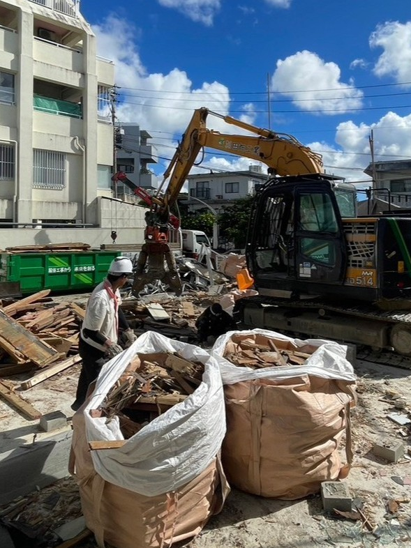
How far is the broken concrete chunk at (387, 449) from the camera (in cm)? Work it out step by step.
Opposite edges: (370, 450), (405, 450)
True span ≈ 30.5 cm
Span in pixels = 405 - 370 = 35 px
Focal length ≈ 450 px
Distance = focal length · true span / span in pixels = 450 · 30.5 / 35 = 392.1 cm
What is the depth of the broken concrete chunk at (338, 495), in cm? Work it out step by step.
Opposite edges: (320, 497), (352, 497)
True span ≈ 22.6 cm
Span in pixels = 352 - 320 = 32 px
Distance = focal length · true span / span in pixels = 450 · 22.6 / 32 = 317.8 cm
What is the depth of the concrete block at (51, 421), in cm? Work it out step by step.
Opposite edges: (38, 426), (67, 417)
True span ≈ 29.5 cm
Span in pixels = √((67 - 38)² + (426 - 417)²) = 30 px
Distance = focal length · true span / span in pixels = 450 · 29.5 / 30 = 442.5 cm
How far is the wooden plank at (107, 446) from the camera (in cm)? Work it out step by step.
Opposite edges: (88, 445), (125, 443)
True span ≈ 21.4 cm
Span in pixels = √((125 - 88)² + (445 - 443)²) = 37 px
Distance = focal length · true span / span in pixels = 450 · 21.4 / 37 = 260.3 cm
